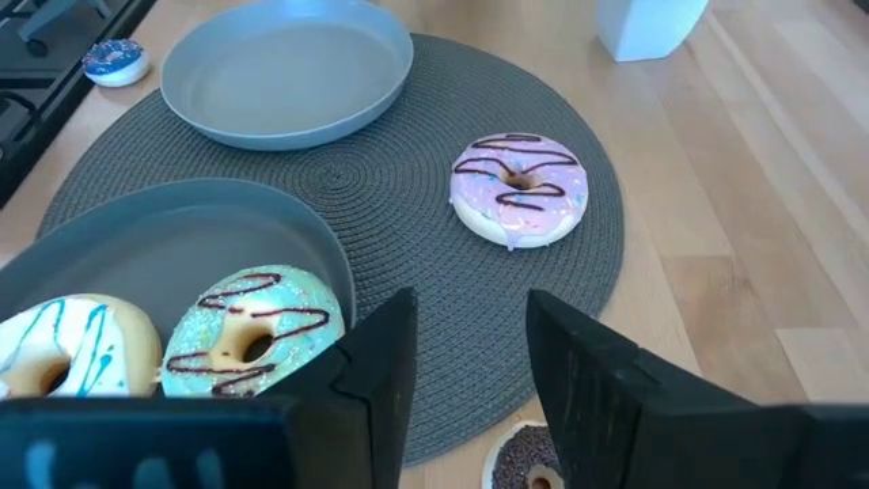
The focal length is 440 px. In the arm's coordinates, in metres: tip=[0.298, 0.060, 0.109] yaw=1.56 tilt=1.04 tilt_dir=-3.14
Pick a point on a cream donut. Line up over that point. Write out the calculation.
Cream donut: pixel (54, 348)
Going straight down, the gripper lands at: (463, 447)
Offset right in the picture: about -0.179 m
Offset up in the picture: about 0.032 m
Picture right, in the arm's axes = (cos(yaw), sin(yaw)) = (cos(1.56), sin(1.56)) = (0.011, 1.000)
Picture up, in the arm's axes = (-sin(yaw), cos(yaw)) = (-1.000, 0.011)
Move = offset right * picture right + offset up * picture up = -0.179 * (0.011, 1.000) + 0.032 * (-1.000, 0.011) = (-0.034, -0.179) m
Target = tip + move = (0.298, 0.060) + (-0.034, -0.179) = (0.264, -0.119) m
Distance to move = sqrt((-0.034)^2 + (-0.179)^2) = 0.182 m
Lined up before moving (within 0.02 m)? 0.182 >= 0.02, so no
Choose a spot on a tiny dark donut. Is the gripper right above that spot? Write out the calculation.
Tiny dark donut: pixel (528, 463)
Going straight down, the gripper lands at: (463, 447)
Offset right in the picture: about 0.026 m
Offset up in the picture: about -0.010 m
Picture right, in the arm's axes = (cos(yaw), sin(yaw)) = (cos(1.56), sin(1.56)) = (0.011, 1.000)
Picture up, in the arm's axes = (-sin(yaw), cos(yaw)) = (-1.000, 0.011)
Move = offset right * picture right + offset up * picture up = 0.026 * (0.011, 1.000) + (-0.010) * (-1.000, 0.011) = (0.010, 0.026) m
Target = tip + move = (0.298, 0.060) + (0.010, 0.026) = (0.308, 0.086) m
Distance to move = sqrt(0.010^2 + 0.026^2) = 0.028 m
Lined up (within 0.02 m)? 0.028 >= 0.02, so no
